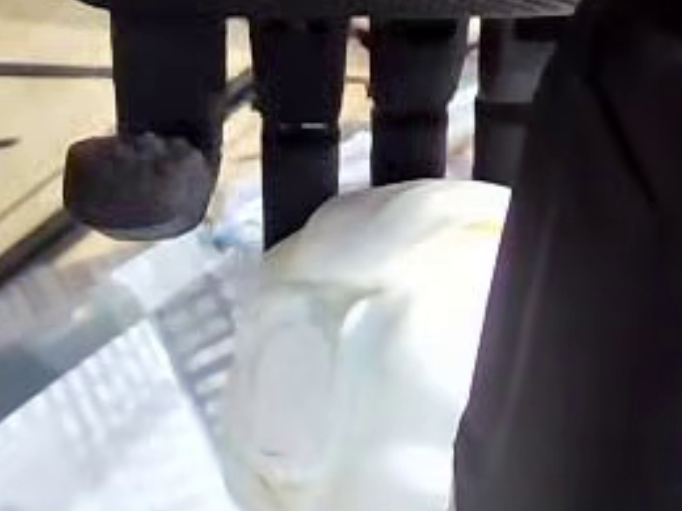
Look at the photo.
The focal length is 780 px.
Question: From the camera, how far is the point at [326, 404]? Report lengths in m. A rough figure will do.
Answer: around 0.11 m

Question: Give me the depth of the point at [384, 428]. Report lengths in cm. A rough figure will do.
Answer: around 10 cm

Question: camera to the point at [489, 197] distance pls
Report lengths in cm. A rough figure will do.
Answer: around 11 cm

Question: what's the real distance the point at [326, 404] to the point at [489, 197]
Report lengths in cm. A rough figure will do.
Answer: around 4 cm

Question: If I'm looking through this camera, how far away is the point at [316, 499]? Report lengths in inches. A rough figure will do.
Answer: around 4 in

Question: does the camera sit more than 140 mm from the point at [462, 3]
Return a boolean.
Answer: false

